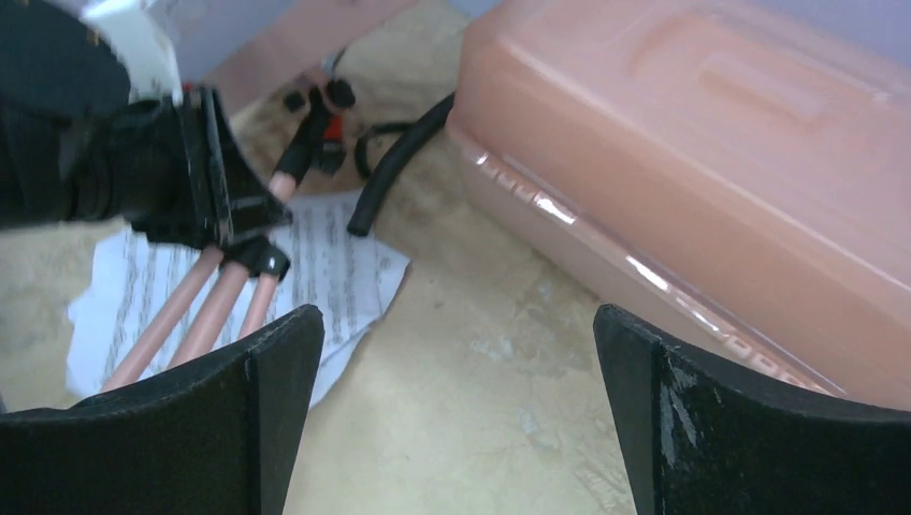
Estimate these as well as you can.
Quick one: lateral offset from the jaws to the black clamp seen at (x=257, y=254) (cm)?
14.9 centimeters left
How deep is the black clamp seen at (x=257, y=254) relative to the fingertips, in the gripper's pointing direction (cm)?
about 13.5 centimeters
